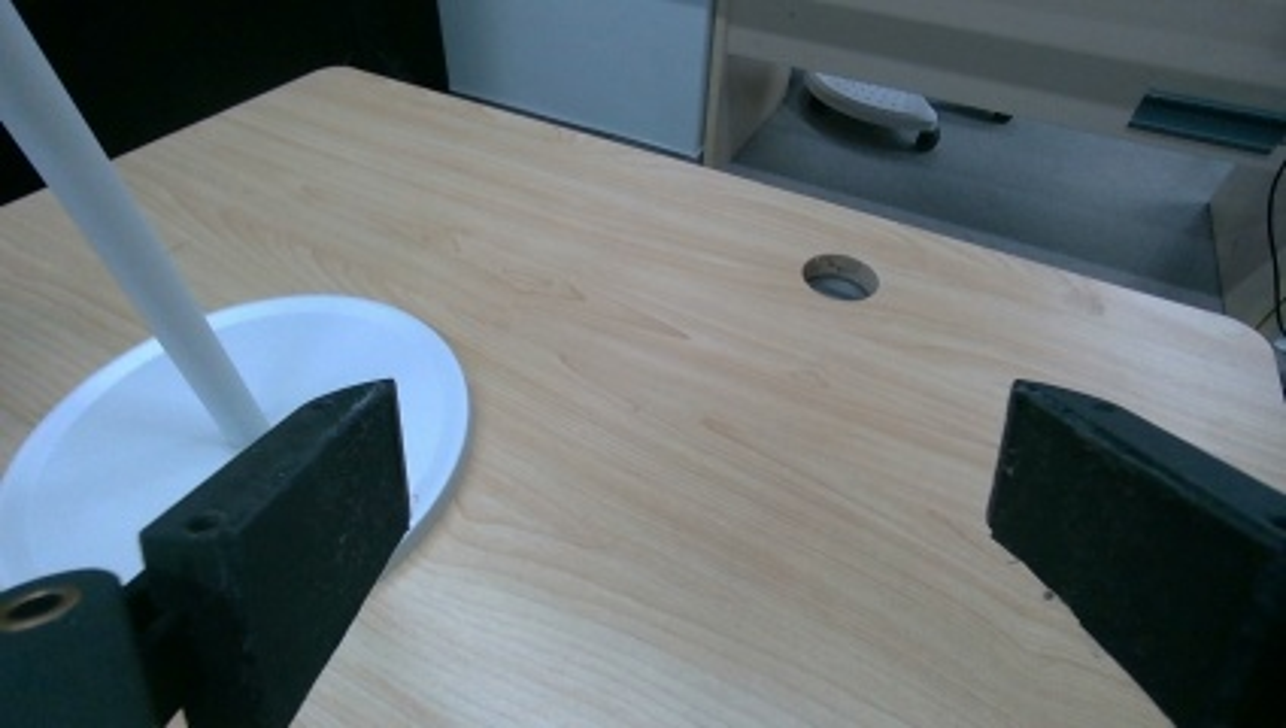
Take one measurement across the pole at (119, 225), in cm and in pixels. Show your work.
Physical size ≈ 1.9 cm
Endpoints: (91, 243), (140, 213)
Size in the image = √((140 - 91)² + (243 - 213)²) = 57 px
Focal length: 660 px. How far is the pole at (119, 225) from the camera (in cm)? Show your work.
Distance from the camera = focal length · physical size / size in the image = 660 · 1.9 / 57 = 22.0 cm
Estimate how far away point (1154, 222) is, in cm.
153.1
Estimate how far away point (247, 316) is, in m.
0.375
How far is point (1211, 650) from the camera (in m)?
0.064
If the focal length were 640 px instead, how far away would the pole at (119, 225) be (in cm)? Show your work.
Distance from the camera = focal length · physical size / size in the image = 640 · 1.9 / 57 = 21.3 cm
